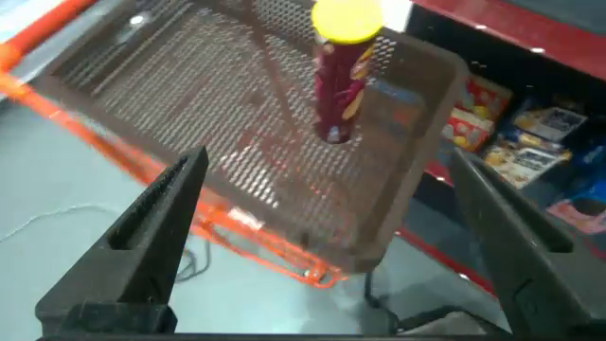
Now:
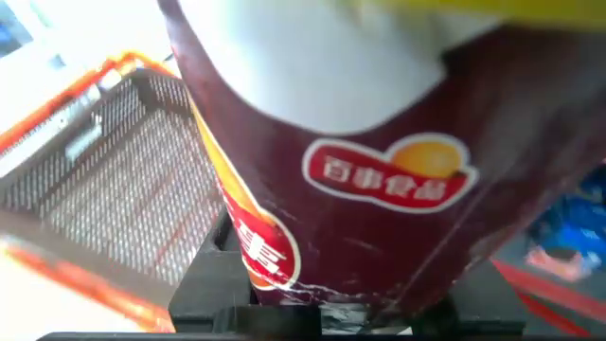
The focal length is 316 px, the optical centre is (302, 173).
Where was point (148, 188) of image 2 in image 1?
[190, 84]
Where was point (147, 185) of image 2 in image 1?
[190, 81]
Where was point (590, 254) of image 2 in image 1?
out of view
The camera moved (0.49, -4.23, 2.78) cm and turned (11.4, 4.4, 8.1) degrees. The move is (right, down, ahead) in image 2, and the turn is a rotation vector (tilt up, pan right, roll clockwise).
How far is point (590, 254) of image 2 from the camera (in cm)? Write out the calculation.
Same point in image 1: out of view, so can't triangulate
Depth by eye: about 64.4 cm
